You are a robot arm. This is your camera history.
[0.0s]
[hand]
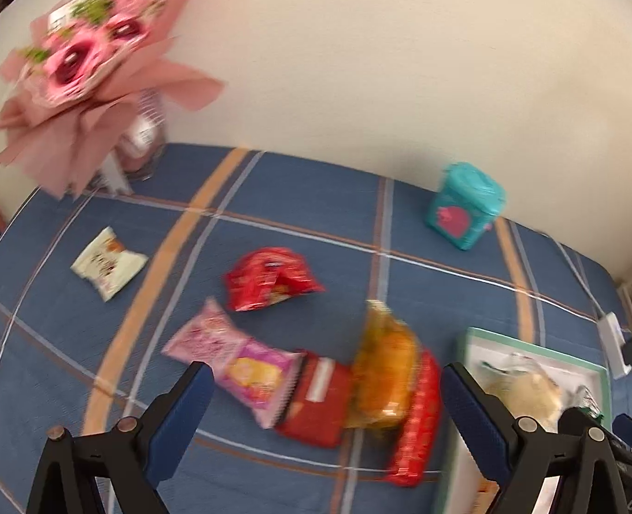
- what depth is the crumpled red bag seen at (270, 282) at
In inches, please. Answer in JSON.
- {"answer_in": 9.2}
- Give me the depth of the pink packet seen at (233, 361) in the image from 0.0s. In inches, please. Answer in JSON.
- {"answer_in": 7.7}
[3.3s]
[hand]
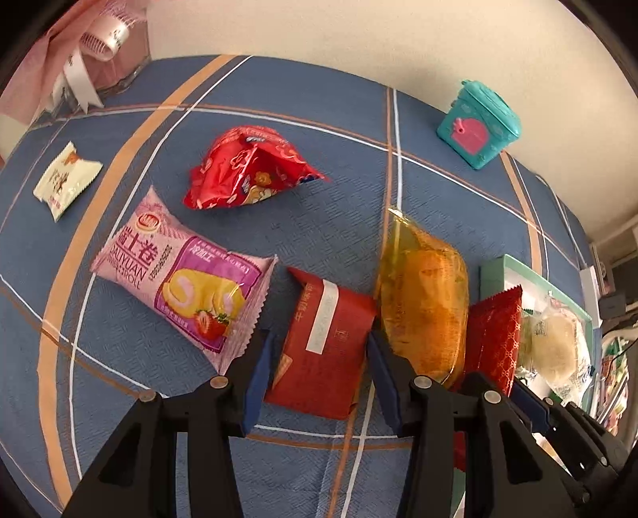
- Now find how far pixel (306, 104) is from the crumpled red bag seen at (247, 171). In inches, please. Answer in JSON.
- {"answer_in": 5.2}
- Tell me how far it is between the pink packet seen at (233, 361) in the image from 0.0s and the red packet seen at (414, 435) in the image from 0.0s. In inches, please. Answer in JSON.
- {"answer_in": 5.8}
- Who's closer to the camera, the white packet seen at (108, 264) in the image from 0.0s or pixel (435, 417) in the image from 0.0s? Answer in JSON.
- {"answer": "pixel (435, 417) in the image from 0.0s"}
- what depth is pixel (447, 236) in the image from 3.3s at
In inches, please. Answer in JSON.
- {"answer_in": 7.0}
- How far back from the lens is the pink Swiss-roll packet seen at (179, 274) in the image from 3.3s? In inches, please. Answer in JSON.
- {"answer_in": 3.9}
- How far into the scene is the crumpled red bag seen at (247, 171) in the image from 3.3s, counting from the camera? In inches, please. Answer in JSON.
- {"answer_in": 4.8}
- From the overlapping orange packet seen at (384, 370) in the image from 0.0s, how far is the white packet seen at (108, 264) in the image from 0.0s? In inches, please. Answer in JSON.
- {"answer_in": 11.4}
